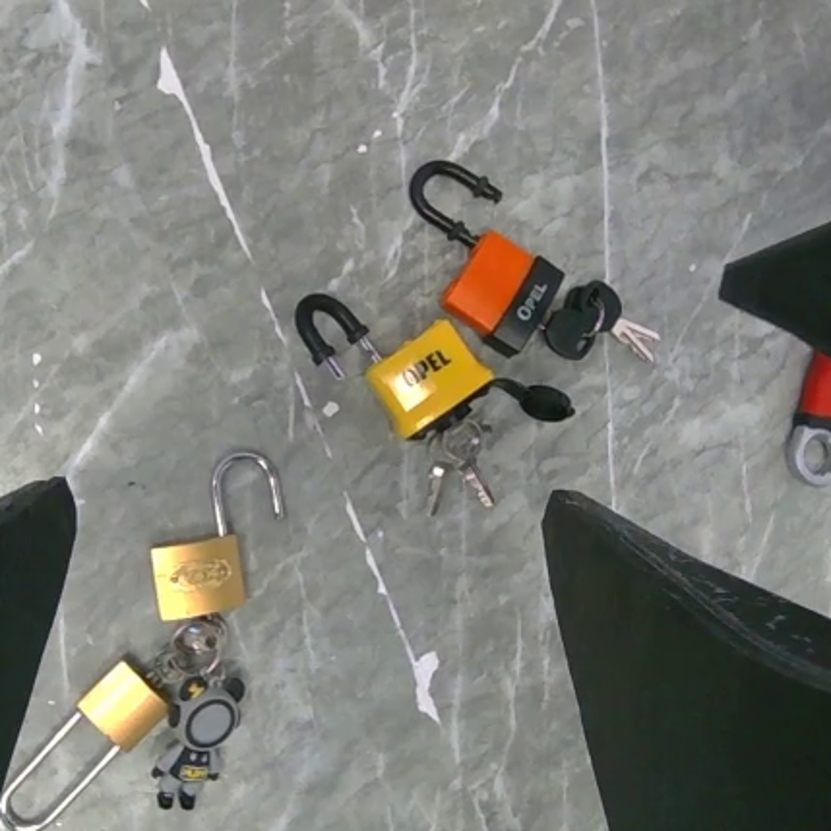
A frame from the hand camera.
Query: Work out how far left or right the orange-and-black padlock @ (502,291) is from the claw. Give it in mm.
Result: 78 millimetres to the right
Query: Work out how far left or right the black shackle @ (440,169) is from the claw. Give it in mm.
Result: 51 millimetres to the right
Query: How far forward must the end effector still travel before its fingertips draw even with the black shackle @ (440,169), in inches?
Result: ~10.0 inches
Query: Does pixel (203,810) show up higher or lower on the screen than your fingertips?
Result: lower
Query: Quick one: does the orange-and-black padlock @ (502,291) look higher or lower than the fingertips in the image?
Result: higher
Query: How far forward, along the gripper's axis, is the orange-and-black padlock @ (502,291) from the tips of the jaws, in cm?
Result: ~19.8 centimetres
